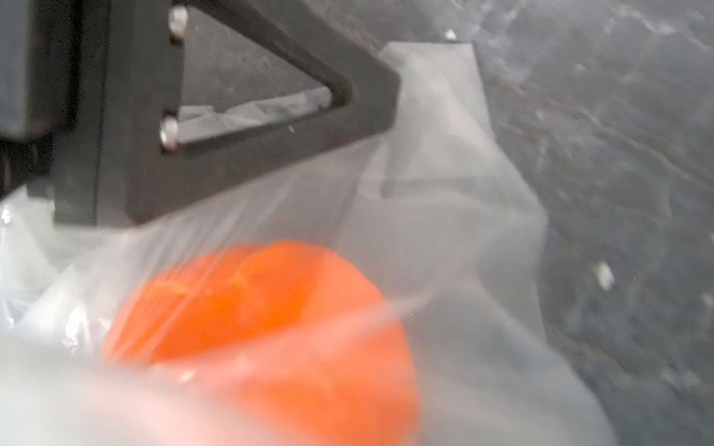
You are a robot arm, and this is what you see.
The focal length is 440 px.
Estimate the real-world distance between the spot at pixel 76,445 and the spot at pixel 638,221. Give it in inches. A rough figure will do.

7

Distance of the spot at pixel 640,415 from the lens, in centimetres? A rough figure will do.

12

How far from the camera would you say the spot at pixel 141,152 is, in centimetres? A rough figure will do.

8

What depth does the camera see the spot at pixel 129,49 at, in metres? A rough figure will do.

0.07

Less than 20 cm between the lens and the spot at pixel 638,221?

yes

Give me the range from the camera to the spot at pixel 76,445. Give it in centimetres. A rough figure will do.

13

